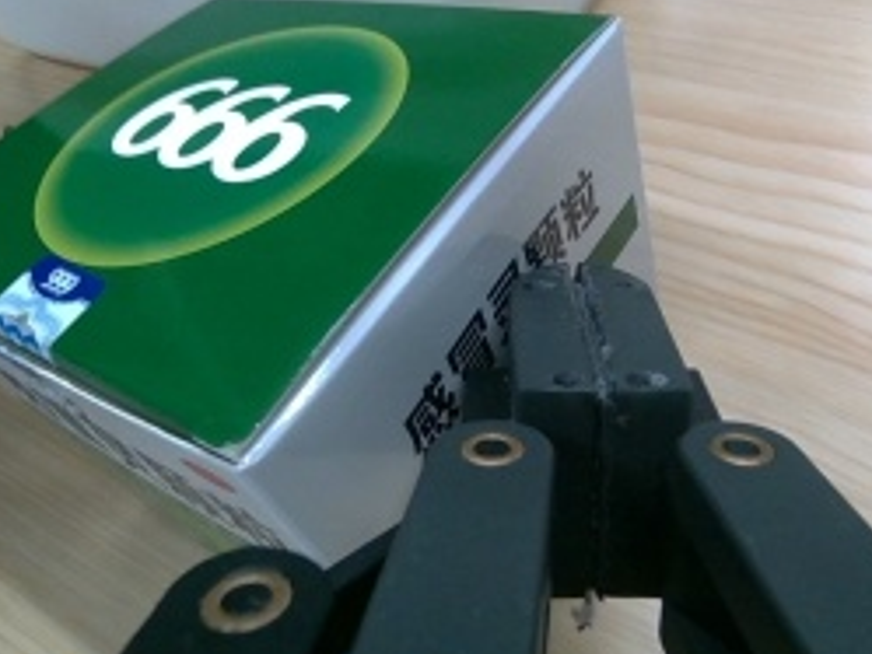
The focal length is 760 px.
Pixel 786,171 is 0.0 centimetres above the table.
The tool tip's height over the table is 4.9 centimetres.
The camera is 13.9 centimetres above the table.
